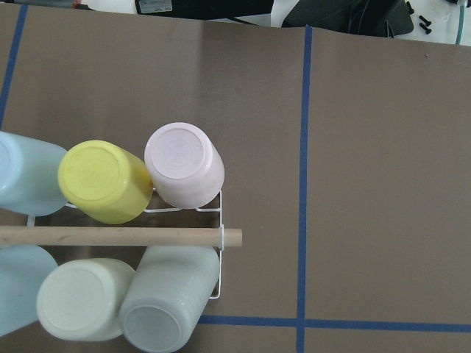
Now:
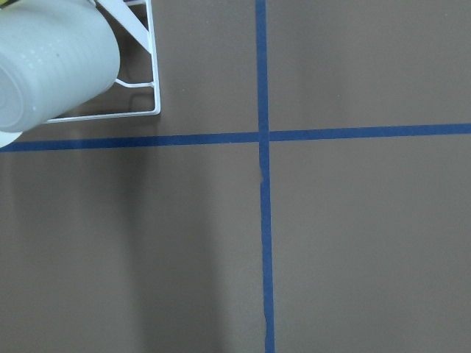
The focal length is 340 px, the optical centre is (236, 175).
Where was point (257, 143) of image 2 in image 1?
[295, 328]
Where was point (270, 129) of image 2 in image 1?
[306, 317]
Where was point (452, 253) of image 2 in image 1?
out of view
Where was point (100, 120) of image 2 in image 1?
hidden
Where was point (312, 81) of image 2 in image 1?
[339, 281]
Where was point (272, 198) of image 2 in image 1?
out of view
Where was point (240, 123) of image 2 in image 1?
[282, 310]
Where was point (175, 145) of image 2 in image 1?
[228, 324]
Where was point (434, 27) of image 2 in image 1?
[426, 249]
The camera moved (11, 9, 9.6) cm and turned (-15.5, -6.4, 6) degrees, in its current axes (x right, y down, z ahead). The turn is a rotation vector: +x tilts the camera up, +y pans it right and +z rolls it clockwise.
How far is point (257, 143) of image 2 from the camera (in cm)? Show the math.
Same point in image 1: (295, 328)
Lens distortion: small
With the camera's turn undone = (295, 328) rotated by (15.5, 6.4, -6) degrees = (339, 221)
Shift in x = 339 - 257 = 82 px
Pixels from centre = 339 - 236 = 103 px
Depth = (focal length * move right - pixels from centre * move ahead) / shift = (340 * 11 - 103 * 9.6) / 82 = (3740 - 988.8) / 82 = 2751.2 / 82 = 33.6 cm
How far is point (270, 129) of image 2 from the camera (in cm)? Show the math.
Same point in image 1: (306, 317)
Lens distortion: small
With the camera's turn undone = (306, 317) rotated by (15.5, 6.4, -6) degrees = (350, 211)
Shift in y = 211 - 129 = 82 px
Pixels from centre = 211 - 175 = 36 px
Depth = (focal length * move down - pixels from centre * move ahead) / shift = (340 * 9 - 36 * 9.6) / 82 = (3060 - 345.6) / 82 = 2714.4 / 82 = 33.1 cm
